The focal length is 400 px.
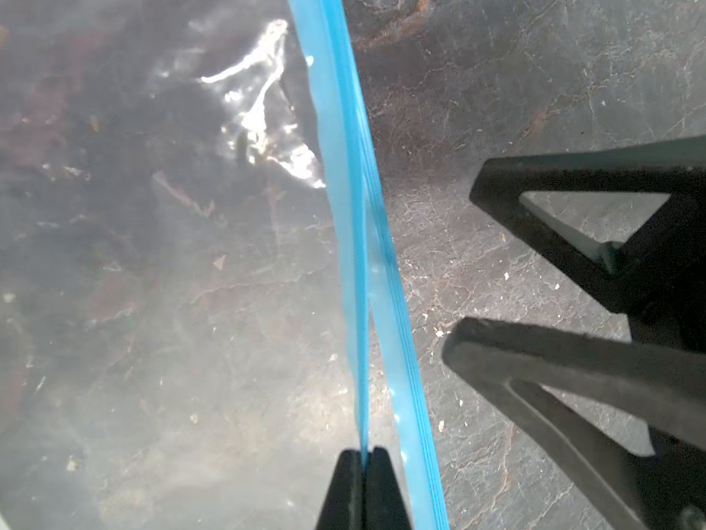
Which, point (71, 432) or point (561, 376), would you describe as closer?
point (561, 376)

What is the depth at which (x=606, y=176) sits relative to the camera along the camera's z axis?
0.112 metres

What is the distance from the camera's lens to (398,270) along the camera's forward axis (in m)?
0.226

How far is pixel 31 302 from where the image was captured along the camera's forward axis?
158mm

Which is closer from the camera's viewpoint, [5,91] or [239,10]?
[5,91]

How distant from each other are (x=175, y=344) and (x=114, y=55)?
0.385ft

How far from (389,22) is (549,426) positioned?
8.04 inches

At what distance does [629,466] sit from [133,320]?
0.593 feet

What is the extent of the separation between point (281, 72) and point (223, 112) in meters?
0.035

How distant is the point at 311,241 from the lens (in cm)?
20.6

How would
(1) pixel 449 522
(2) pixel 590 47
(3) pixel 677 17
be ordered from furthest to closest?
(3) pixel 677 17 > (2) pixel 590 47 > (1) pixel 449 522

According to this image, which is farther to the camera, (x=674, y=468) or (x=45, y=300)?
(x=45, y=300)

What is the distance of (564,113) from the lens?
0.284m

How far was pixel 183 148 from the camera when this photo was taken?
176mm

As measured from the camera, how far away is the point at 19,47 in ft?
0.489

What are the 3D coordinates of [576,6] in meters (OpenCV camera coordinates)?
(0.165, -0.179, 0.282)

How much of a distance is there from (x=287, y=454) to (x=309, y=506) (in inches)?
1.24

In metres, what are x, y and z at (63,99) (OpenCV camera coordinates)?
(-0.114, -0.062, 0.156)

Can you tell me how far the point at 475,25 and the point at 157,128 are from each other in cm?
19.6

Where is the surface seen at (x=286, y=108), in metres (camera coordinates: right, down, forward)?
(-0.033, -0.073, 0.195)

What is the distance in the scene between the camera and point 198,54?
0.176m

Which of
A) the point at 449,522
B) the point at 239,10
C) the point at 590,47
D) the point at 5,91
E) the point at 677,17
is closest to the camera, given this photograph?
the point at 5,91

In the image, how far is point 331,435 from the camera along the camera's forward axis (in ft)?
0.721
